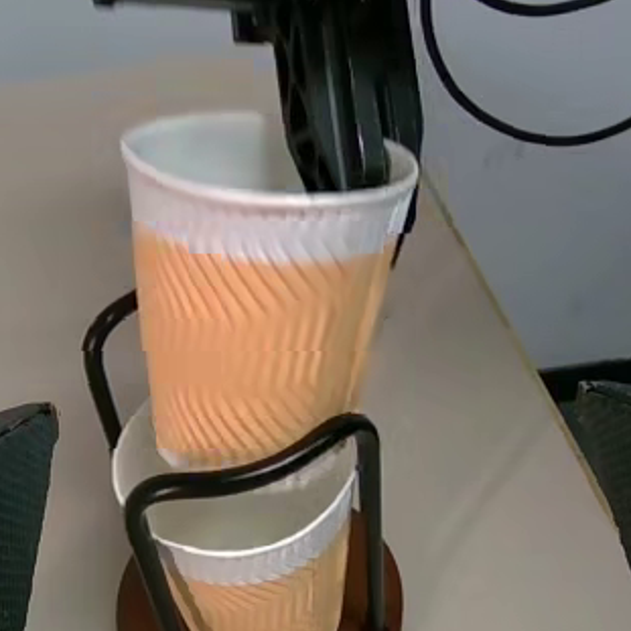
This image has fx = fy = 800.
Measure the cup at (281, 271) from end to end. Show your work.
Real span: about 8.4 cm
Endpoints: (266, 123), (298, 438)
Span in the image = sqrt((298 - 266)^2 + (438 - 123)^2) = 317 px
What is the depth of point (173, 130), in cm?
20.5
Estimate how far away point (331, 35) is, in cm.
19.0
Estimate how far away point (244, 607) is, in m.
0.23
